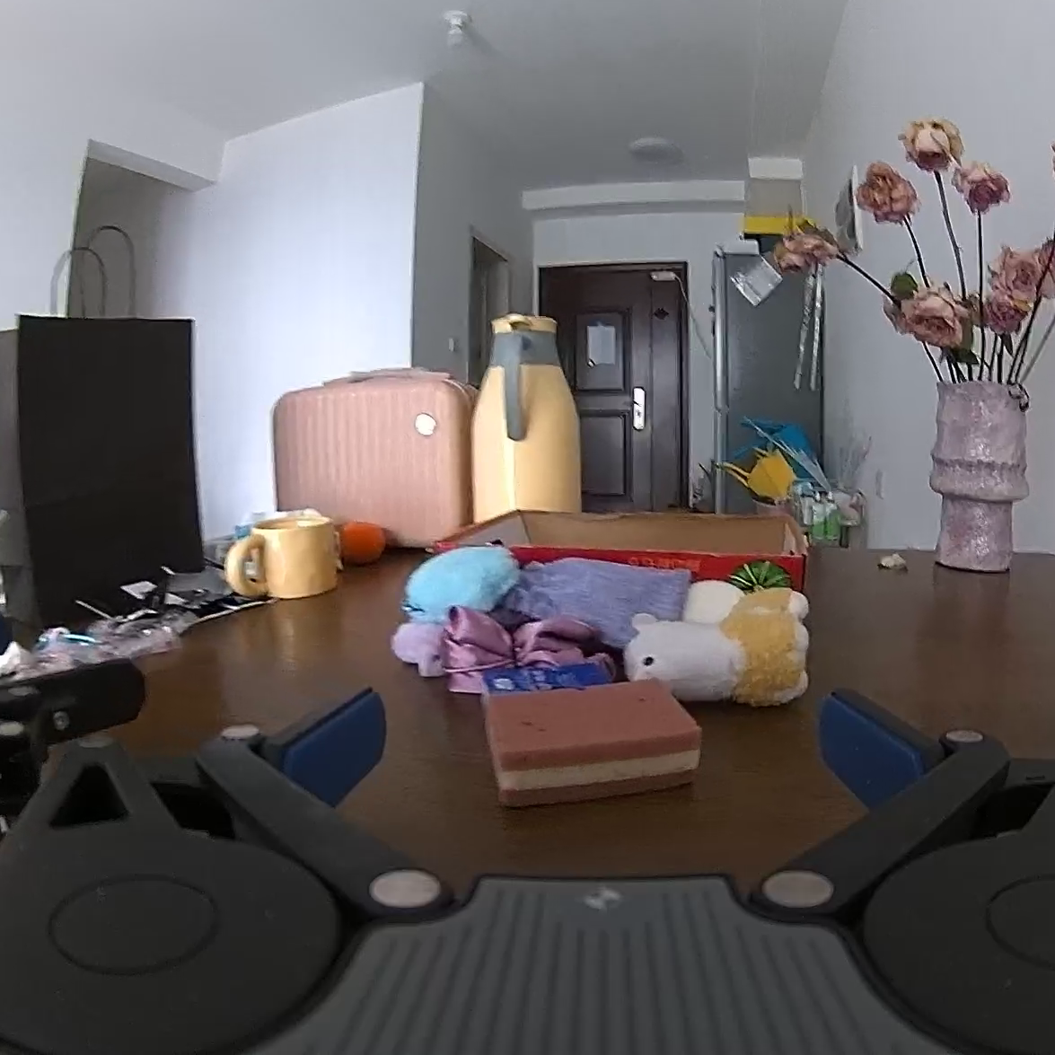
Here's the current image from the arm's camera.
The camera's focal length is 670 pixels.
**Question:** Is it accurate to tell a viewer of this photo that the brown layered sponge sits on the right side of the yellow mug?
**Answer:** yes

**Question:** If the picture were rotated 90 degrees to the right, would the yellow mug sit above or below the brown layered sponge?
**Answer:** above

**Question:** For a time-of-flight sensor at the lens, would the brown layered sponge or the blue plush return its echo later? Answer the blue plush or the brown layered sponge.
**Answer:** the blue plush

